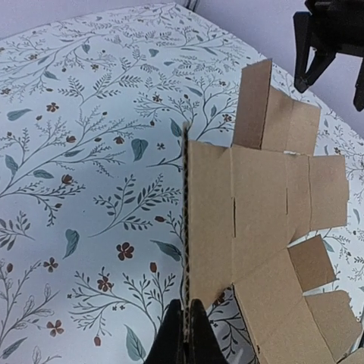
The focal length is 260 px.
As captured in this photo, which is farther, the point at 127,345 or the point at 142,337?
the point at 127,345

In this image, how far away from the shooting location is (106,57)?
14.69 inches

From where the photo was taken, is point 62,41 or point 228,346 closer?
point 228,346

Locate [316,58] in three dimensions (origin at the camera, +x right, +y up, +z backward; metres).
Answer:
(0.141, 0.129, -0.224)

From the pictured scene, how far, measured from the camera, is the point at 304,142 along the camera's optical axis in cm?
25.1

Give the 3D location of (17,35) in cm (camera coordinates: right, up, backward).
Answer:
(-30.2, 26.5, -35.2)

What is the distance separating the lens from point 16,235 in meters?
0.20

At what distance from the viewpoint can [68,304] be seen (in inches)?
7.25

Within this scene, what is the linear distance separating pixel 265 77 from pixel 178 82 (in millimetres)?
257

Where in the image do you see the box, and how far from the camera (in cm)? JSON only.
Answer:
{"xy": [248, 204], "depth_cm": 18.9}

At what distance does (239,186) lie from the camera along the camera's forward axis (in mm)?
178

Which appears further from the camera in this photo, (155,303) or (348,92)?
(348,92)

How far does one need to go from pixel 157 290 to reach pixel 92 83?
0.917 ft

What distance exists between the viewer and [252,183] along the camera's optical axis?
0.19 metres

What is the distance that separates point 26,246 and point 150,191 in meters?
0.14

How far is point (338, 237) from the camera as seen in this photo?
310mm

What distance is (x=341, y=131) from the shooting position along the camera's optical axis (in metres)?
0.48

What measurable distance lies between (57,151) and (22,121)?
67mm
